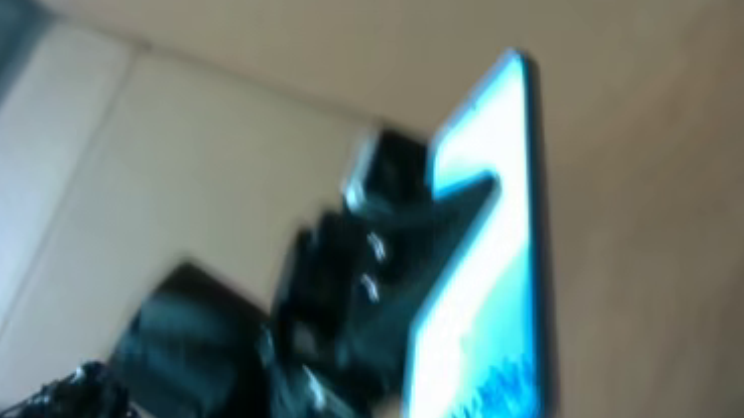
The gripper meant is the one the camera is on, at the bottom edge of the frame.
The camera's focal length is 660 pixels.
What is the Euclidean distance from the gripper fingertips to the phone?
(A) 0.10 metres (B) 0.05 metres

A

